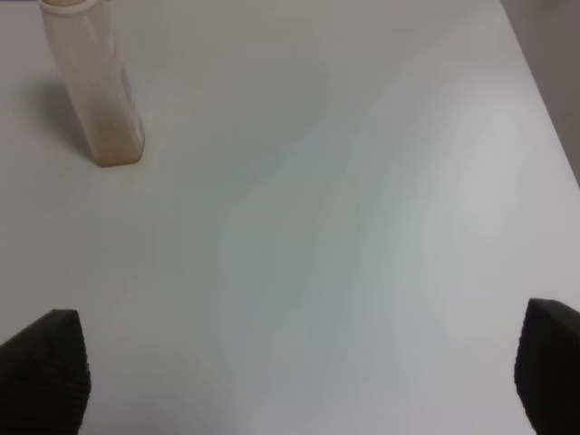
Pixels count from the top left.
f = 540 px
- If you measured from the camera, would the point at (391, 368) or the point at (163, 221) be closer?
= point at (391, 368)
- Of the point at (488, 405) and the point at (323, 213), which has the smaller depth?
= point at (488, 405)
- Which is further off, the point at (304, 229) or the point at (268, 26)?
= point at (268, 26)
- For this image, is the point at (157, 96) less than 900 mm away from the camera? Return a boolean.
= true
